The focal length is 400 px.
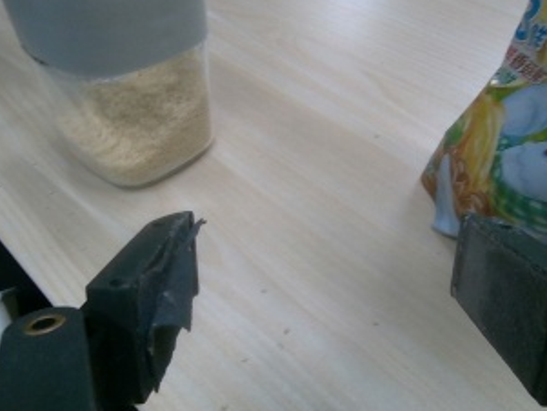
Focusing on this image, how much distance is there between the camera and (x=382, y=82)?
0.980 feet

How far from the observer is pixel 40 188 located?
0.214 metres

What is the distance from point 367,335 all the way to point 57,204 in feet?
0.547

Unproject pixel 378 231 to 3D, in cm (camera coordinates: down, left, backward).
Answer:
(1.4, -5.5, -20.4)

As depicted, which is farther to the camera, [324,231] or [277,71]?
[277,71]

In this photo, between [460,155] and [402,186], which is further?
[402,186]

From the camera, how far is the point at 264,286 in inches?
7.12

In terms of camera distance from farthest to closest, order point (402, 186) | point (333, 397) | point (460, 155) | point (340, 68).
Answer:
point (340, 68) → point (402, 186) → point (460, 155) → point (333, 397)

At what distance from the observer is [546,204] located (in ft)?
0.477

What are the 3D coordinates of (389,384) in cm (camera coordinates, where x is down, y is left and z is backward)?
(7.1, -4.6, -15.5)

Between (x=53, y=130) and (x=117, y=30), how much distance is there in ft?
0.395

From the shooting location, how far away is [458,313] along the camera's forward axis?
0.577 feet

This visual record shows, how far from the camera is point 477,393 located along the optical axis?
0.154 m

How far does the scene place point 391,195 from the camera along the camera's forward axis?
22.2 cm

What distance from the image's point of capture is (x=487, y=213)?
16.8 centimetres

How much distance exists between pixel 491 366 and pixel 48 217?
0.712 ft

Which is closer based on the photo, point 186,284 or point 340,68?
point 186,284

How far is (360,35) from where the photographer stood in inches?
13.63

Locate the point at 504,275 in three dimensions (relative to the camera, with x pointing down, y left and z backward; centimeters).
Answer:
(1.5, -4.8, -8.0)

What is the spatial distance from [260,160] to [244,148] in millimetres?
15

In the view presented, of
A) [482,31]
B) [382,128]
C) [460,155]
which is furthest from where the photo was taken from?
[482,31]

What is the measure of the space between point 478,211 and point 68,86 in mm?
186
